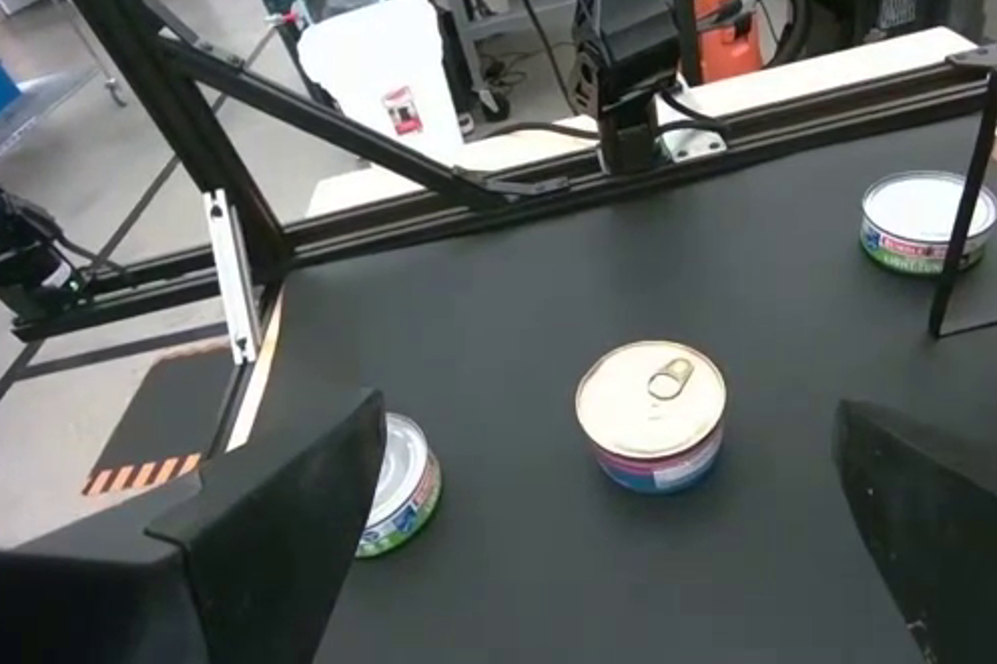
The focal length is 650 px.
how wide the tin at (652,390) is? -> about 3.1 inches
